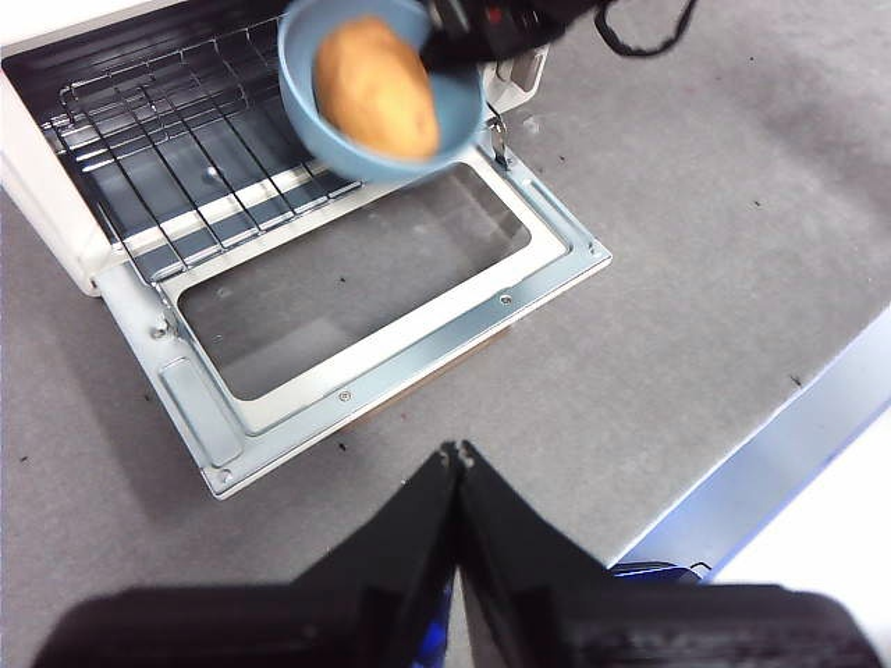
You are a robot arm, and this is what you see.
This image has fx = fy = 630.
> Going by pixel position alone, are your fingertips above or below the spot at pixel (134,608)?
Above
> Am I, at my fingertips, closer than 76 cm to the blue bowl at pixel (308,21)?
Yes
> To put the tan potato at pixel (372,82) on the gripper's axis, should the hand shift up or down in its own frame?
Up
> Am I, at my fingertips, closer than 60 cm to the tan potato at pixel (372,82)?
Yes
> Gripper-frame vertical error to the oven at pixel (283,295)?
5.8 cm down
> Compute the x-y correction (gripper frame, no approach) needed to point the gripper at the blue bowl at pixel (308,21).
8.2 cm left / 11.0 cm up
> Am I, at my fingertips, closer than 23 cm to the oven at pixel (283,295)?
No
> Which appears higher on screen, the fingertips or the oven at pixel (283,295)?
The oven at pixel (283,295)
